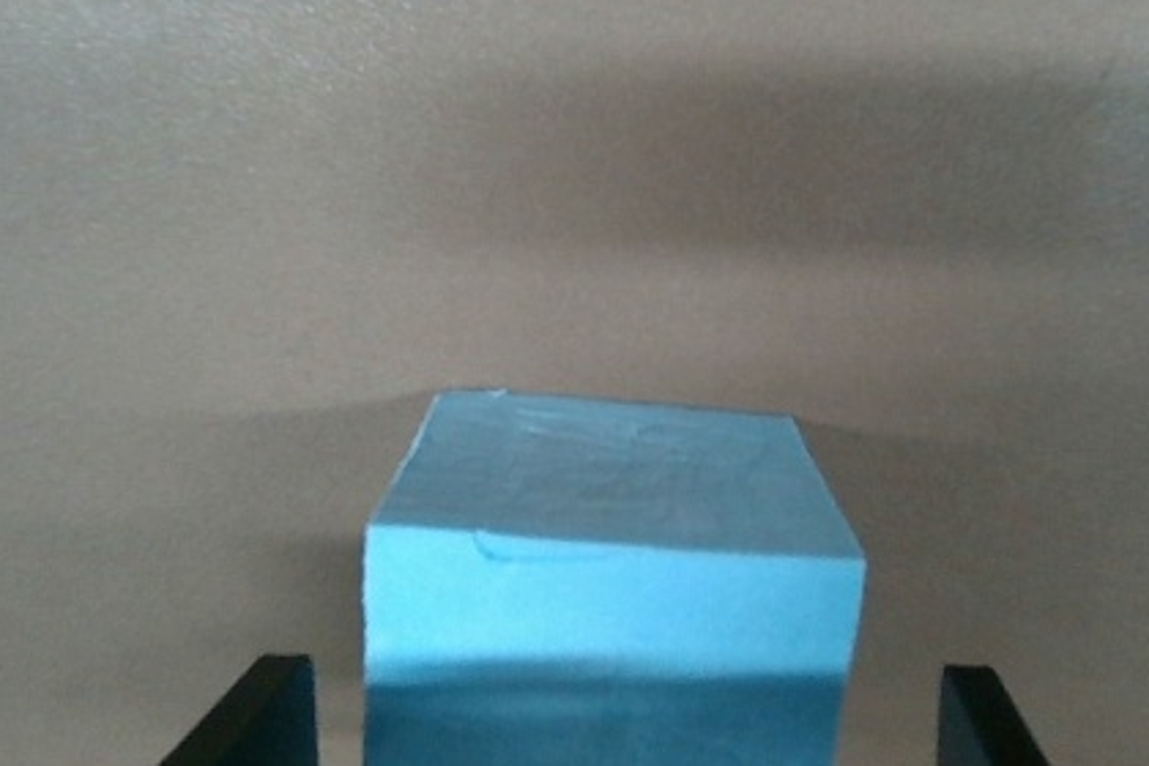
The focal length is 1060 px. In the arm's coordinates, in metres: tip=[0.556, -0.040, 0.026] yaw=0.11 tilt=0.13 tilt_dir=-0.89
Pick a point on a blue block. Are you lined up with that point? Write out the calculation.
Blue block: at (616, 586)
Spot straight below the gripper: (628, 727)
Gap right in the picture ≈ 0.000 m
Gap up in the picture ≈ 0.040 m
Picture right, in the arm's axes = (cos(yaw), sin(yaw)) = (cos(0.11), sin(0.11)) = (0.994, 0.110)
Picture up, in the arm's axes = (-sin(yaw), cos(yaw)) = (-0.110, 0.994)
Move = gap right × picture right + gap up × picture up = 0.000 × (0.994, 0.110) + 0.040 × (-0.110, 0.994) = (-0.004, 0.040) m
New position = tip + move = (0.556, -0.040) + (-0.004, 0.040) = (0.552, 0.000) m
Length of the move = √((-0.004)² + 0.040²) = 0.040 m
Lined up (within 0.02 m)? 0.040 ≥ 0.02, so no
